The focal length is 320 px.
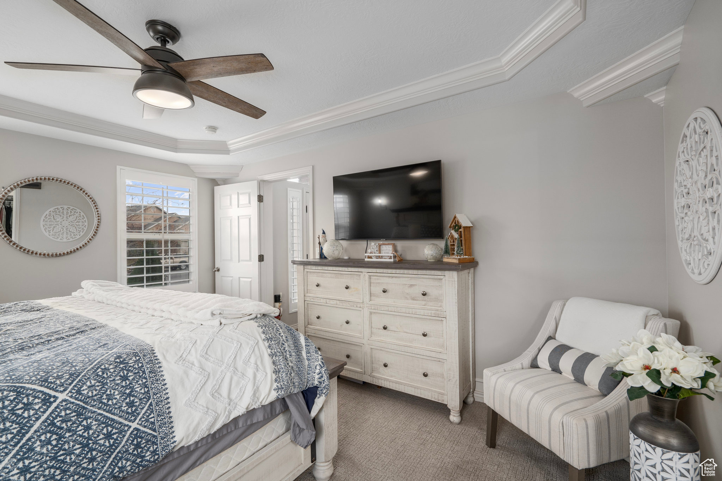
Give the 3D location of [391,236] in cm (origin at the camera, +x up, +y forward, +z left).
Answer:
(3, 296, -28)

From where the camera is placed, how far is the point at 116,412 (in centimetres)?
105

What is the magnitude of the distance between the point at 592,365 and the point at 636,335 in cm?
50

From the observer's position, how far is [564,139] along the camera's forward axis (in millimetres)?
2344

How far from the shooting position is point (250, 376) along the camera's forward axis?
141cm

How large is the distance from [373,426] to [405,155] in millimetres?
2257

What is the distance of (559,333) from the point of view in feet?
6.88

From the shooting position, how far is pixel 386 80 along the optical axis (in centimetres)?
243

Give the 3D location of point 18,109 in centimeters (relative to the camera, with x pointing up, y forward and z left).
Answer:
(109, 268, 284)

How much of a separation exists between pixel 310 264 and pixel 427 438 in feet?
5.44

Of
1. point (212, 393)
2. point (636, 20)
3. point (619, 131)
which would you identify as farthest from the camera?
point (619, 131)

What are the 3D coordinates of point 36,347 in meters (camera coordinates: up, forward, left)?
(-0.42, 1.27, 1.28)

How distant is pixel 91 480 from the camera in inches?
37.3

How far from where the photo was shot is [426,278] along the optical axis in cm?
239

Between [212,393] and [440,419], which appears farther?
[440,419]

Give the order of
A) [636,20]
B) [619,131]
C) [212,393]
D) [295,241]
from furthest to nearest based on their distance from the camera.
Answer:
[295,241] > [619,131] > [636,20] > [212,393]

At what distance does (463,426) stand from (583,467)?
3.00 feet

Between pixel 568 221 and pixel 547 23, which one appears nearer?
pixel 547 23

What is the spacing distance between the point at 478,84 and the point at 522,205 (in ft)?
3.12

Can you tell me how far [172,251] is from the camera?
413cm

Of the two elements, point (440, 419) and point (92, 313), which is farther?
point (440, 419)

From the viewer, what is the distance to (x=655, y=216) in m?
2.08

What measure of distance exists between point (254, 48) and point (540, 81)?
6.25 ft
